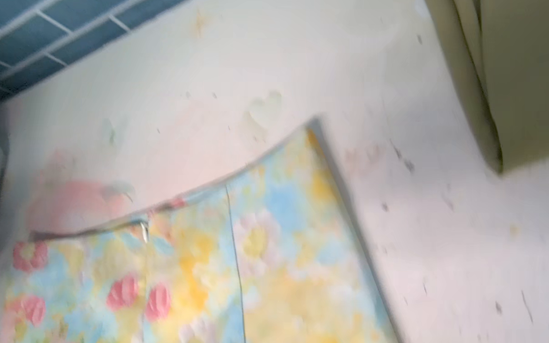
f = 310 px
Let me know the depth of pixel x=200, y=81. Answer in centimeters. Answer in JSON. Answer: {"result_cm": 34}
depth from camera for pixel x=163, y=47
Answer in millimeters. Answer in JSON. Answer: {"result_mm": 381}
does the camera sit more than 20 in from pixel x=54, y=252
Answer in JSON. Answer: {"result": false}
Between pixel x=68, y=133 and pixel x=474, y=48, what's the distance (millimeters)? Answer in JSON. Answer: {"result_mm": 447}
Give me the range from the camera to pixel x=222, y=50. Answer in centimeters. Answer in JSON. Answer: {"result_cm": 33}
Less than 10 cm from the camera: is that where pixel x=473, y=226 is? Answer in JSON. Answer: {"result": false}
